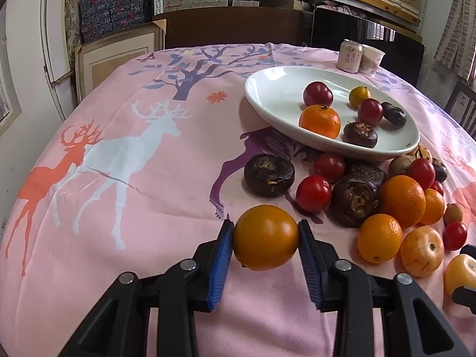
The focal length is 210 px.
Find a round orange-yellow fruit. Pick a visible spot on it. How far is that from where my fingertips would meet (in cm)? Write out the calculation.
Where the fingertips would meet: at (264, 228), depth ≈ 13.1 cm
Round orange-yellow fruit: at (265, 238), depth ≈ 10.3 cm
Ahead = object depth − fingertip depth = 10.3 − 13.1 = -2.8 cm
Right of the fingertips ≈ 0.1 cm
Down from the fingertips ≈ -0.2 cm
Straight-line distance = √(ahead² + right² + down²) = √((-2.8)² + 0.1² + (-0.2)²) = 2.8 cm
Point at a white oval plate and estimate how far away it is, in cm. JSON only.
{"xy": [271, 86], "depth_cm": 30.4}
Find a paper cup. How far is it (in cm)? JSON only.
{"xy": [372, 60], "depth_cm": 46.5}
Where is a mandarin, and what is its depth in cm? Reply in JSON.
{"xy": [320, 121], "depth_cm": 19.5}
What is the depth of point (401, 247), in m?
0.135
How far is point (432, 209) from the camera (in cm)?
14.8
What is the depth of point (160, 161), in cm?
19.4
